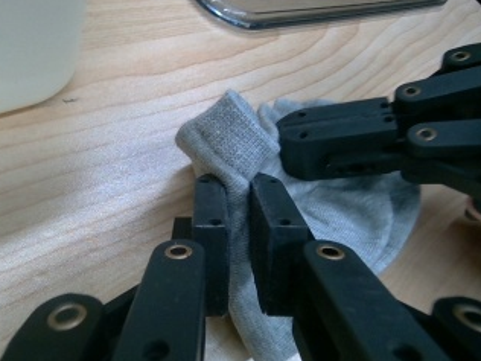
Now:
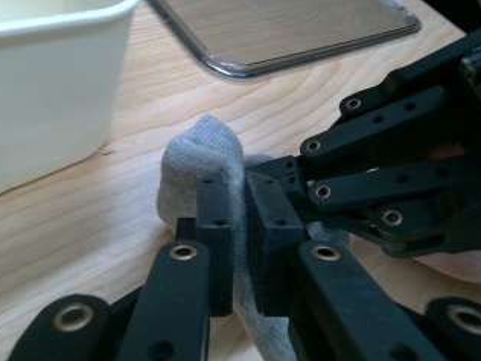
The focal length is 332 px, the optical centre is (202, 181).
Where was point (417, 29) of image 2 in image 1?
[443, 1]
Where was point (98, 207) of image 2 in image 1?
[50, 168]
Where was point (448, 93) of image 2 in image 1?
out of view
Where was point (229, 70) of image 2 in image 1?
[233, 18]
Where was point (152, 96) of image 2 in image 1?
[135, 37]
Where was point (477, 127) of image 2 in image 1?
out of view
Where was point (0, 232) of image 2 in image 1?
out of view
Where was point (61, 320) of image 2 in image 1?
on the gripper
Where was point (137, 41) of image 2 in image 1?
out of view
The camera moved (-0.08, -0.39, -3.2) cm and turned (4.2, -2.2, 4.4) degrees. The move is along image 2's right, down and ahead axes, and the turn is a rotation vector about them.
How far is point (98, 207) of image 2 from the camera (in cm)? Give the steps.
Match in image 1: (50, 168)
Lens distortion: small
Without the rotation = (50, 168) rotated by (-4.2, 2.2, -4.4) degrees = (65, 203)
Shift in x = 65 − 98 = -33 px
Pixels from centre = 65 − 202 = -137 px
Depth = (focal length × move right − pixels from centre × move ahead) ÷ shift = (332 × (-0.08) − (-137) × (-3.2)) ÷ (-33) = (-26.56 − 438.4) ÷ (-33) = -464.96 ÷ (-33) = 14.1 cm
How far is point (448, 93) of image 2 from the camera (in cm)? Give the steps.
Match in image 1: out of view, so can't triangulate
Estimated depth ≈ 10.9 cm
